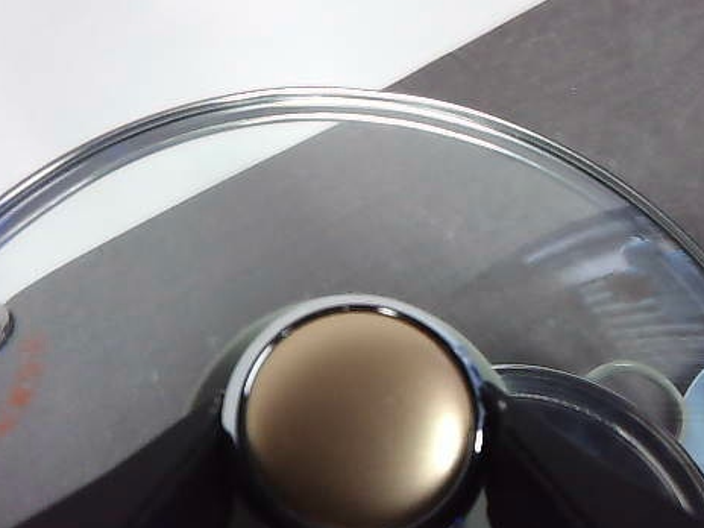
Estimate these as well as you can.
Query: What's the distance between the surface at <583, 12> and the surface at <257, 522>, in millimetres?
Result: 873 millimetres
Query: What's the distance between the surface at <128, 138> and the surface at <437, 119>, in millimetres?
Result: 90 millimetres
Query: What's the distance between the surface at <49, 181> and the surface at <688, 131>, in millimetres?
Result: 691 millimetres
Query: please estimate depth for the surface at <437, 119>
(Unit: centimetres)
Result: 20.7 centimetres
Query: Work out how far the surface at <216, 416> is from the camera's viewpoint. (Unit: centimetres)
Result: 11.4 centimetres
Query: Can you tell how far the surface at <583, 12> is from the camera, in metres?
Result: 0.856 metres
